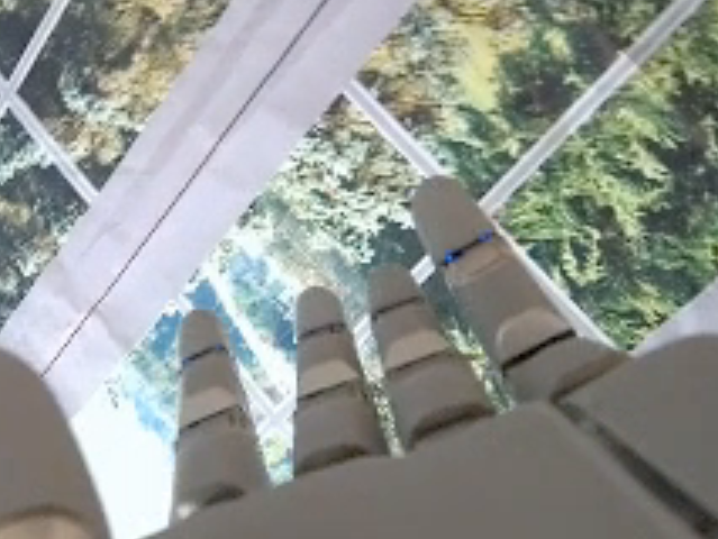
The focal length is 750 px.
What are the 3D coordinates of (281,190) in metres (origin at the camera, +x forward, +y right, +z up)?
(0.539, -0.060, 0.052)

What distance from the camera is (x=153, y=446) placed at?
1.953 feet

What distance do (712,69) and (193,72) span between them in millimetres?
323

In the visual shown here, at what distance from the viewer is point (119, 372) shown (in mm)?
595

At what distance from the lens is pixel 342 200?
52.9 centimetres

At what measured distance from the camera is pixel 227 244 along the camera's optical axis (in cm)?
55.6

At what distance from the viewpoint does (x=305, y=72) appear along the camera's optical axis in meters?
0.520

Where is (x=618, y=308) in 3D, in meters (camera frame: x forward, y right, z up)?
(0.502, 0.150, -0.022)

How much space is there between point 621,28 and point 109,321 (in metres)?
0.406

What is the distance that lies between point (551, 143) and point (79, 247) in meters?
0.362

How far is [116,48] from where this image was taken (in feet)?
1.822

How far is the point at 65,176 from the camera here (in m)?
0.585

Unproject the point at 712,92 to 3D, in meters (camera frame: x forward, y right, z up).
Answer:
(0.476, 0.190, 0.091)

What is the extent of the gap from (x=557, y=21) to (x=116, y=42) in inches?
12.21

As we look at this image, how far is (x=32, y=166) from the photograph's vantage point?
1.946ft

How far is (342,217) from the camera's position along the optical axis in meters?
0.531

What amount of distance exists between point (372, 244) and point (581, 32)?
17.1 cm
